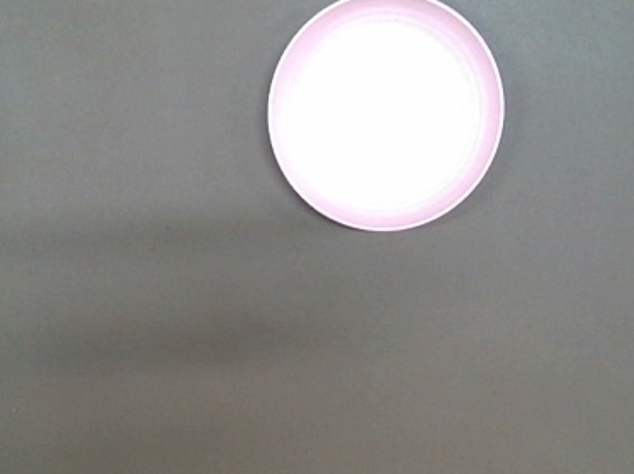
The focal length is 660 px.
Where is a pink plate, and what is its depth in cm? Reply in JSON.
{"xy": [388, 109], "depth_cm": 55.9}
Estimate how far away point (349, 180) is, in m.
0.57
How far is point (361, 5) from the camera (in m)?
0.54
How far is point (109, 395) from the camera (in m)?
0.65
